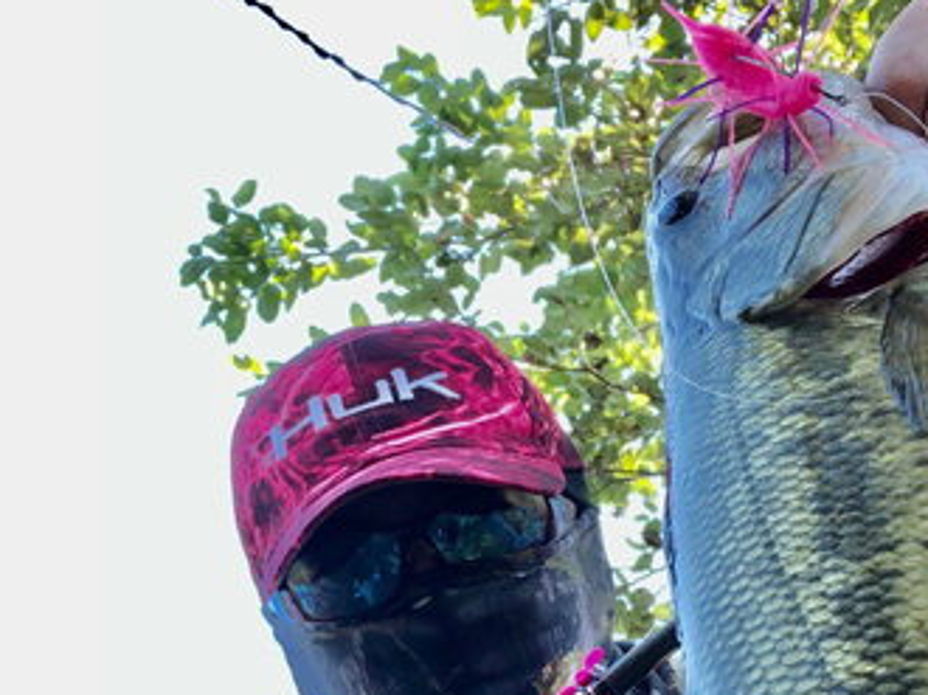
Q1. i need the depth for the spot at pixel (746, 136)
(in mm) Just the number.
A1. 656

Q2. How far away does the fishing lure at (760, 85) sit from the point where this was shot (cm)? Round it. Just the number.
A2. 63

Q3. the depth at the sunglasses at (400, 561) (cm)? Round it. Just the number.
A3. 88

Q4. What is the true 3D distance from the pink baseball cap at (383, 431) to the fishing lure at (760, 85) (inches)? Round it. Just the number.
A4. 13

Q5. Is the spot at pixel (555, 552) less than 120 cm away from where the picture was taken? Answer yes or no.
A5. Yes

